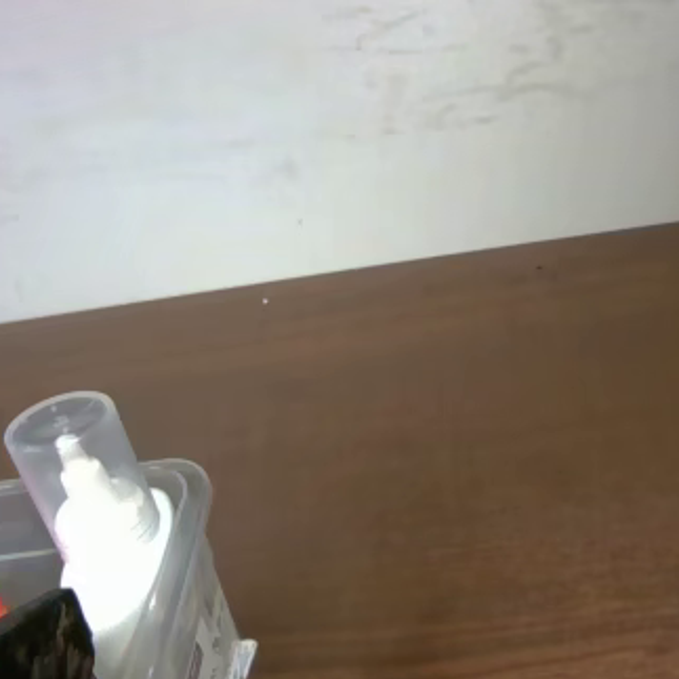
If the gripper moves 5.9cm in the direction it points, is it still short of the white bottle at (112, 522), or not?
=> yes
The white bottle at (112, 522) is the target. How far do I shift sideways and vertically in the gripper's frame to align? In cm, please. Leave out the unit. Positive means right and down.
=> [-9.1, 5.2]
